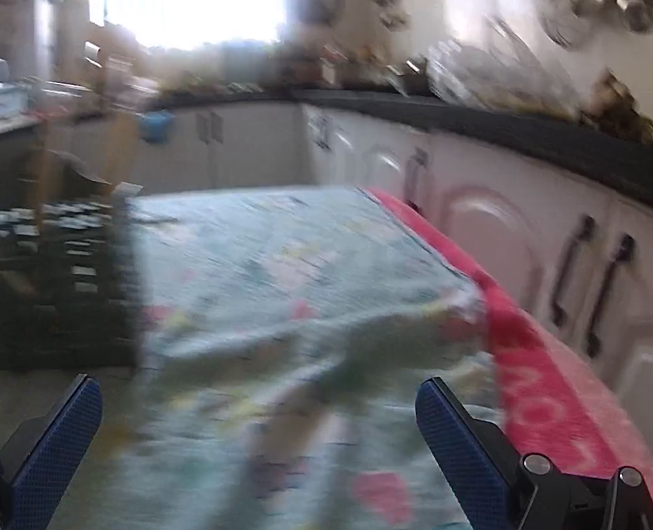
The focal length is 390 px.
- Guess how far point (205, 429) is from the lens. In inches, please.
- 8.2 inches
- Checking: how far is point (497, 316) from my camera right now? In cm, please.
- 31.6 centimetres
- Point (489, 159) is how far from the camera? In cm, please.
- 49.2 centimetres
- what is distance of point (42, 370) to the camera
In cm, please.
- 23.2 centimetres
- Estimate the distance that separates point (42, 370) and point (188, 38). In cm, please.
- 231.4 centimetres
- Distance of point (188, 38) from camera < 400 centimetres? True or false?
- True
